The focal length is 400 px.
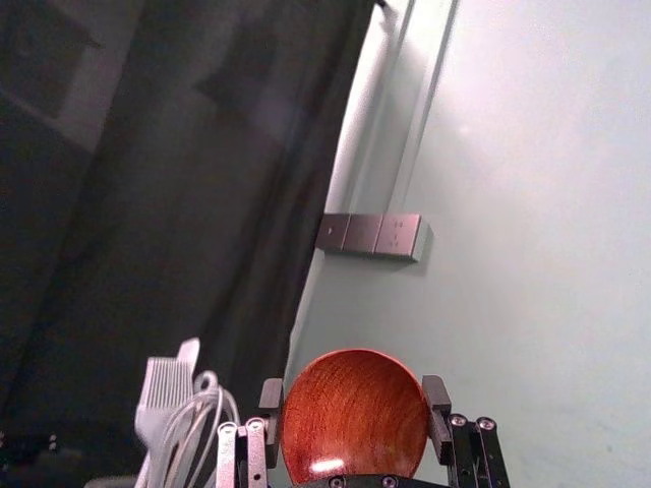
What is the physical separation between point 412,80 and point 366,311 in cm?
56.4

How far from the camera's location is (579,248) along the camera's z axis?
2.060 ft

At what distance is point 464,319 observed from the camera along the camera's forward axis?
70.9cm

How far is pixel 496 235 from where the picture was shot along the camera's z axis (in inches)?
28.28

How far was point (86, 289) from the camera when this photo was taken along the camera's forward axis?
2.329 ft

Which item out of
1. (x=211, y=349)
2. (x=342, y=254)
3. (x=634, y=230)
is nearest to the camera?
(x=634, y=230)

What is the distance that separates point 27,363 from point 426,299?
2.318ft

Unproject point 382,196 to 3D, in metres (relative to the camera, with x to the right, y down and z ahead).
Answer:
(0.132, -0.110, 0.910)

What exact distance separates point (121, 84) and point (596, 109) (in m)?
0.839

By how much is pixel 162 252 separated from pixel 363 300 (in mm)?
421

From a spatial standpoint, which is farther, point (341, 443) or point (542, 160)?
point (542, 160)

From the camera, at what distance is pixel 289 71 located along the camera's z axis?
94.4 cm

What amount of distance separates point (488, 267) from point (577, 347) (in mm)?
184

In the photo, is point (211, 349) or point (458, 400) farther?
point (211, 349)

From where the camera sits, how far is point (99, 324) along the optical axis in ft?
2.375

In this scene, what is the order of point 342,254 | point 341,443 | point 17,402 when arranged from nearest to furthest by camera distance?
point 341,443
point 17,402
point 342,254

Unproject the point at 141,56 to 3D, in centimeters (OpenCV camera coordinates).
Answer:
(-34.3, -35.4, 74.5)

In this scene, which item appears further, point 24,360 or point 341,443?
point 24,360

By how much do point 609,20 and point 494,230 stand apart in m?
0.424

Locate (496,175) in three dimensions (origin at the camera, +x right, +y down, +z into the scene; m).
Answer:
(0.325, -0.132, 0.753)

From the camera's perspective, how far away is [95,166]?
2.316ft

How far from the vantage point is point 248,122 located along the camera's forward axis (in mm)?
883

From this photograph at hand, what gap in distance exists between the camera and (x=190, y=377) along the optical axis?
0.928ft
